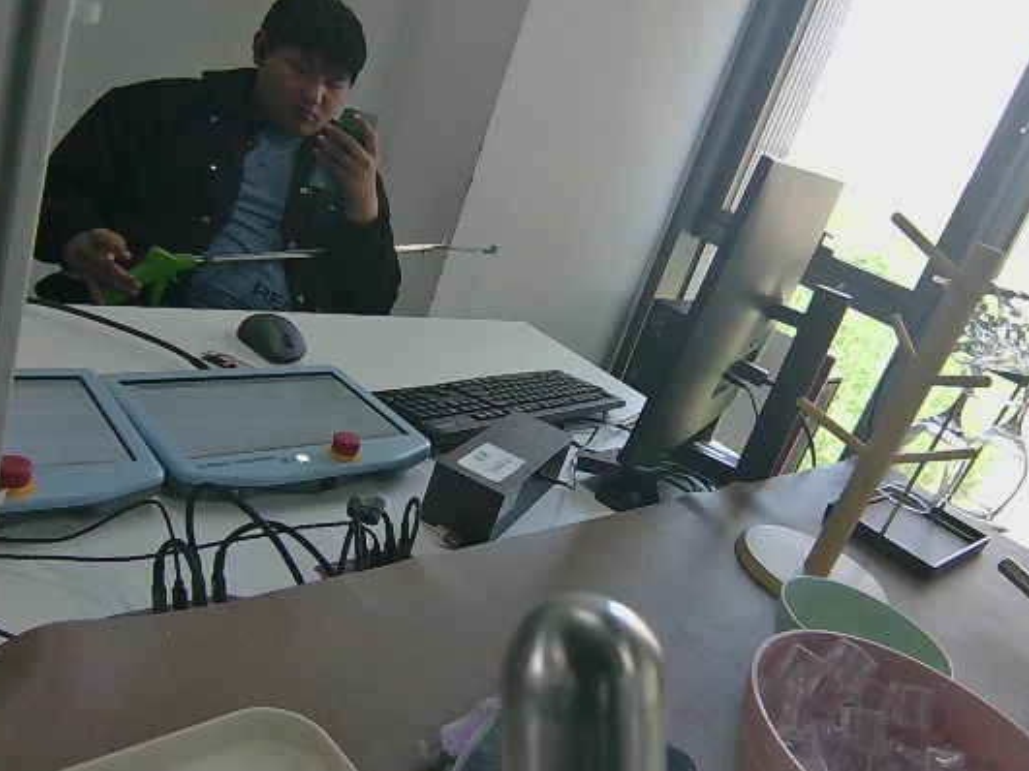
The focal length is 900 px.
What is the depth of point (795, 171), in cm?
88.1
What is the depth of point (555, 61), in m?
2.279
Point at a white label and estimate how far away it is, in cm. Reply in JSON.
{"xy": [489, 462], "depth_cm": 94.1}
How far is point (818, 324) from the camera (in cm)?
103.5
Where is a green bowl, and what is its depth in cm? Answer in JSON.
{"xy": [812, 601], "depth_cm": 72.1}
